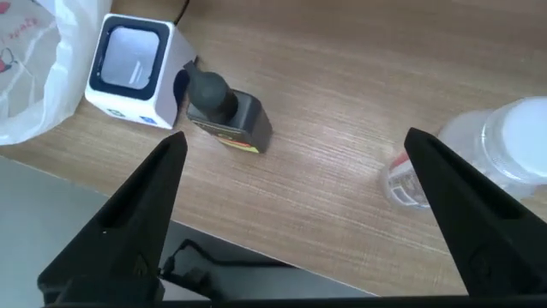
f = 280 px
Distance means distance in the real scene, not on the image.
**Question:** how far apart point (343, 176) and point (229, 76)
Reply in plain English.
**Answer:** Straight-line distance, point (343, 176) to point (229, 76): 19.5 cm.

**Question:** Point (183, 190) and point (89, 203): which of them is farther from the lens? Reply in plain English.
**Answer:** Of the pair point (183, 190) and point (89, 203), the one farther out is point (89, 203).

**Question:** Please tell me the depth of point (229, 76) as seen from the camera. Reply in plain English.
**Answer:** The z-distance from the camera to point (229, 76) is 37.2 cm.

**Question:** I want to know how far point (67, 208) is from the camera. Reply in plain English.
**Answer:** Point (67, 208) lies at roughly 114.0 cm from the camera.

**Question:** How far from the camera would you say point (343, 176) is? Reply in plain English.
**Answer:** From the look of it, point (343, 176) is 33.0 cm from the camera.

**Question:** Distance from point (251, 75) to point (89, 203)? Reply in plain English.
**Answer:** The distance of point (89, 203) from point (251, 75) is about 109.1 cm.

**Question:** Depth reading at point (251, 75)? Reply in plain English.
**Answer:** From the viewpoint of this photo, point (251, 75) is 36.8 cm away.

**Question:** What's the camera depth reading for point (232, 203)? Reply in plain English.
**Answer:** Point (232, 203) sits 33.6 cm from the camera.

